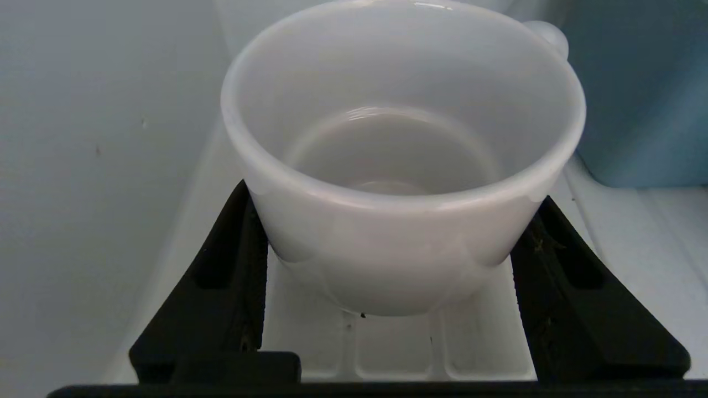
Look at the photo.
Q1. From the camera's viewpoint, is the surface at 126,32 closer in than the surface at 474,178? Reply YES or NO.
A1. NO.

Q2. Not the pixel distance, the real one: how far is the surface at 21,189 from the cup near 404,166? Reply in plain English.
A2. I get 13.6 centimeters.

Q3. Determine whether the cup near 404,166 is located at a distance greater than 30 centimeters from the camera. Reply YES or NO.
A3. NO.

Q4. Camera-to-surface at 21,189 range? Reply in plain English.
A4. Roughly 12.3 centimeters.

